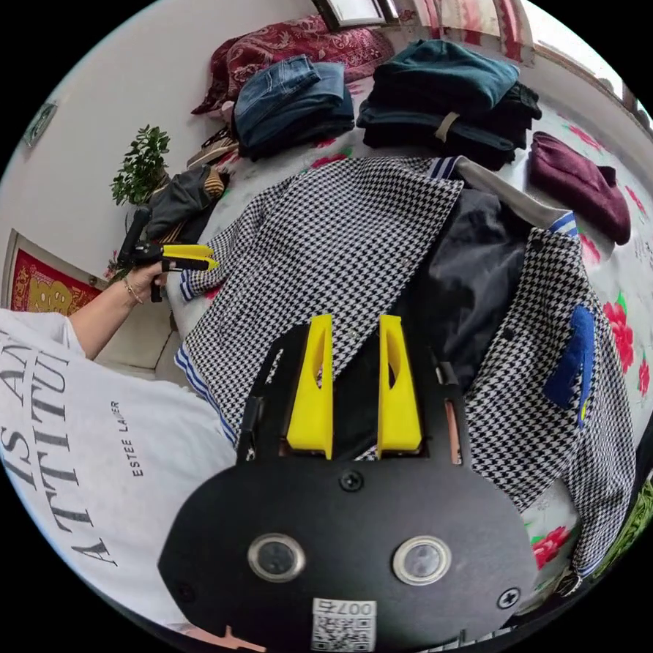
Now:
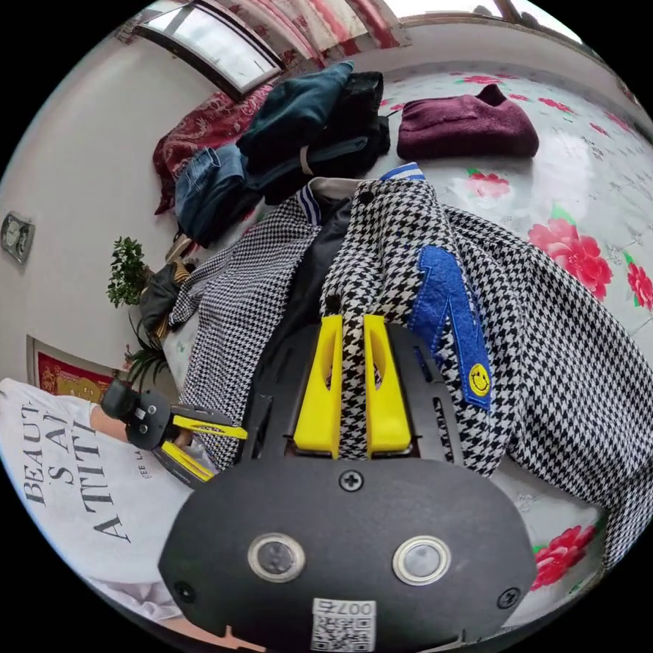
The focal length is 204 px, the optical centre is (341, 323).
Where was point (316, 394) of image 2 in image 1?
moved
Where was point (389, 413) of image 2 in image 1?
moved
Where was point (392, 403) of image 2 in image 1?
moved
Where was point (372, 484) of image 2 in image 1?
on the gripper
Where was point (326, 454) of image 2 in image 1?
on the gripper
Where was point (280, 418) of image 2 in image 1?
on the gripper
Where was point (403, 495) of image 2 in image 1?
on the gripper
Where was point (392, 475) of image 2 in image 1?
on the gripper
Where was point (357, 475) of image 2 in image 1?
on the gripper
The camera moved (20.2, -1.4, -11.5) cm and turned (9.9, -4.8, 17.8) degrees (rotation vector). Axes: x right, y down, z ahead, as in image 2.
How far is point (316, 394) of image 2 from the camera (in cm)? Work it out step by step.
Same point in image 1: it moved, so can't triangulate
Depth ≈ 7.5 cm
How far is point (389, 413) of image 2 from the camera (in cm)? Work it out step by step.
Same point in image 1: it moved, so can't triangulate
Depth ≈ 6.7 cm
